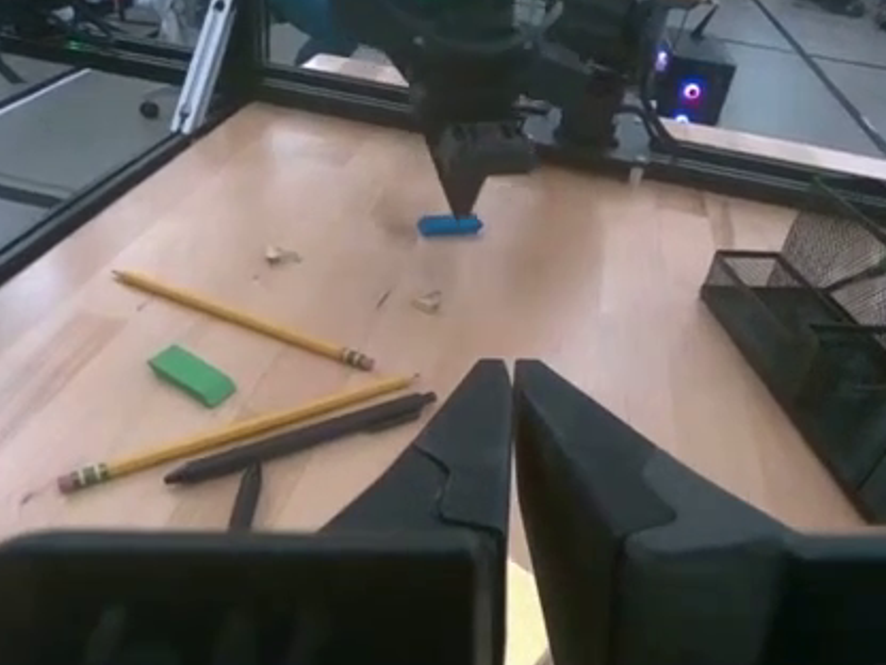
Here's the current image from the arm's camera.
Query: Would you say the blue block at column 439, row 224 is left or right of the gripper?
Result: Left.
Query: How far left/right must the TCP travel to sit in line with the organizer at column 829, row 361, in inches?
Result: Right: 8.7 in.
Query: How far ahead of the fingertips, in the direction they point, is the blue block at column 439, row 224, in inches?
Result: 17.2 in.
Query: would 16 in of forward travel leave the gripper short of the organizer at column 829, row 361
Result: No.
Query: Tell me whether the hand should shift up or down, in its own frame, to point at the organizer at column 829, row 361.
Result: Down.
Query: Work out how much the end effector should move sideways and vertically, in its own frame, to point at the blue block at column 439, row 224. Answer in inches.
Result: Left: 0.5 in and down: 3.5 in.
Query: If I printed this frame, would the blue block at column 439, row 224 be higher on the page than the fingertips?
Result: Yes.
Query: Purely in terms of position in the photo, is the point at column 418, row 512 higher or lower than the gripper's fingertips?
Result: Lower.
